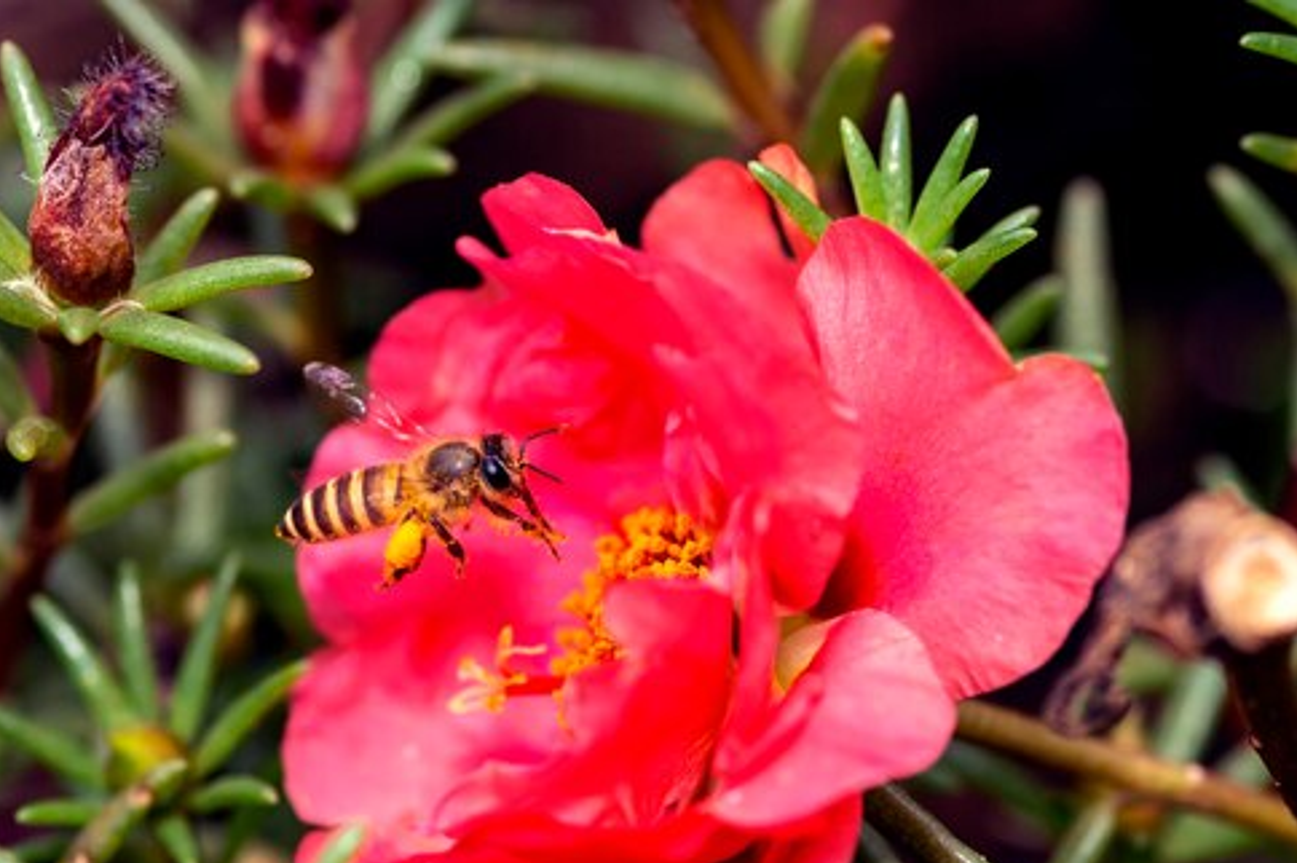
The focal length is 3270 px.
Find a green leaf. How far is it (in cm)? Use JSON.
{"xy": [596, 79], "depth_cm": 18.8}
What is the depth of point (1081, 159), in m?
0.244
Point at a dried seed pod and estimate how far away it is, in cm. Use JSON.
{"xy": [97, 180], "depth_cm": 14.2}
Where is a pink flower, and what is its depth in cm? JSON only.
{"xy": [687, 588], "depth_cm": 13.0}
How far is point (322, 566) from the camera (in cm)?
15.3
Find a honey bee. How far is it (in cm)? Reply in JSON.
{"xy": [416, 486], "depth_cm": 14.8}
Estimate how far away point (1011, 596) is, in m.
0.134
